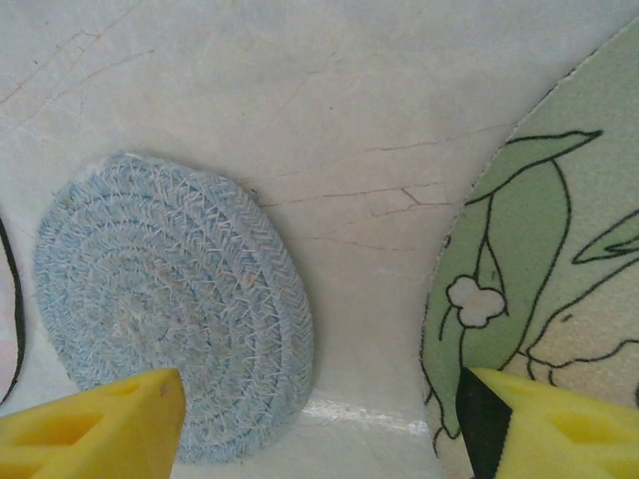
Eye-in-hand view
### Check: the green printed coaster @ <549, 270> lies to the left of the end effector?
no

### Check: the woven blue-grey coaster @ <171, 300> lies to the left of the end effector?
yes

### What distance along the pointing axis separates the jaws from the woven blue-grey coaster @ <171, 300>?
3.0 centimeters

